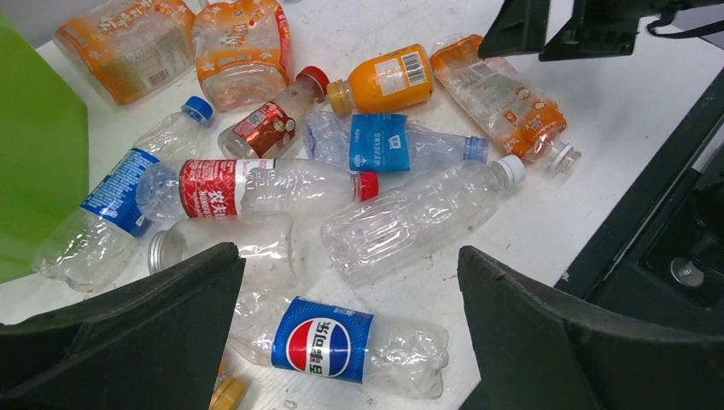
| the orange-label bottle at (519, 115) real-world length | 8 inches. |
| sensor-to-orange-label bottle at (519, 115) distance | 16 inches. |
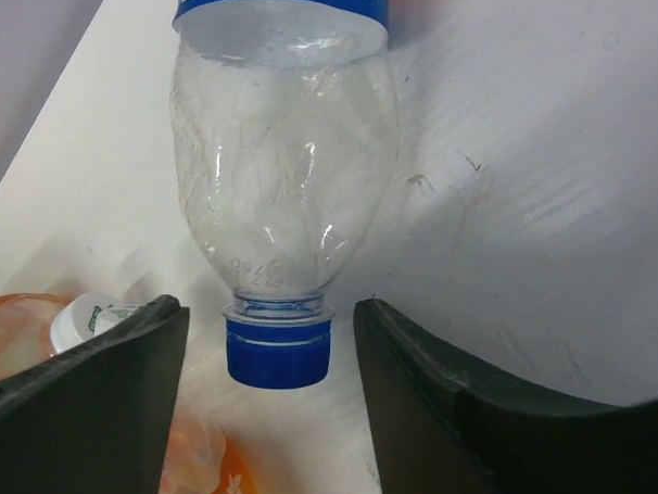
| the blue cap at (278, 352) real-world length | 1 inch. |
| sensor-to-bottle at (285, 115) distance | 5 inches. |
